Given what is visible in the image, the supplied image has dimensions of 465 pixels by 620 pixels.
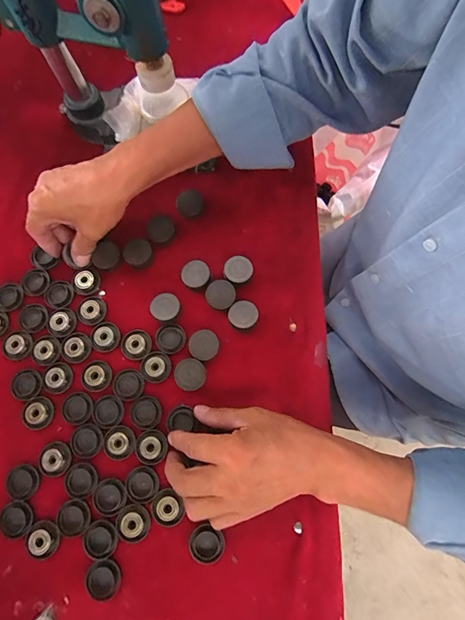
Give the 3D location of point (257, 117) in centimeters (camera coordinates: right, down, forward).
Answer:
(2.4, -18.5, 32.7)

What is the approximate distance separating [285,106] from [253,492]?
35.8cm

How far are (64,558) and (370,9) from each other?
0.55 metres

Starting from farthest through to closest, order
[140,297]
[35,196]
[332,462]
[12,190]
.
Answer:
1. [12,190]
2. [140,297]
3. [35,196]
4. [332,462]

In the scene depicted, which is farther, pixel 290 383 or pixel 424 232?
pixel 290 383

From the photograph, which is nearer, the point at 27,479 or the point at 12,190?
the point at 27,479

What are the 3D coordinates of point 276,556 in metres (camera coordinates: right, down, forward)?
(0.042, 0.236, 0.325)

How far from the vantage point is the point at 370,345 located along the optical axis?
427 millimetres

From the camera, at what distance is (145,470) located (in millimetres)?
341

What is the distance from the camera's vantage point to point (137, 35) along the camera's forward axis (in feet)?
1.02

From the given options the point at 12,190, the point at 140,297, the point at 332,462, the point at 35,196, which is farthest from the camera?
the point at 12,190

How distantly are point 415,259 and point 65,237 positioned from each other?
14.56 inches

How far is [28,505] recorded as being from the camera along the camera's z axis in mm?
339

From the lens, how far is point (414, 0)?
0.808 ft

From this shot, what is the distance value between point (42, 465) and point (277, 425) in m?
0.24

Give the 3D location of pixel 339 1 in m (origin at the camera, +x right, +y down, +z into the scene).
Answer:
(0.087, -0.250, 0.275)

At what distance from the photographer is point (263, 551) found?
12.90 inches

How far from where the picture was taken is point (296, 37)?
1.005ft

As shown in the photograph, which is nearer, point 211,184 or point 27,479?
point 27,479

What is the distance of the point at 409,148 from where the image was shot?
11.90 inches

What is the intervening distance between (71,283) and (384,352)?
0.38 meters

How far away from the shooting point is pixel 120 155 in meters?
0.32

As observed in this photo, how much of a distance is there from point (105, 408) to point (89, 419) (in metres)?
0.02
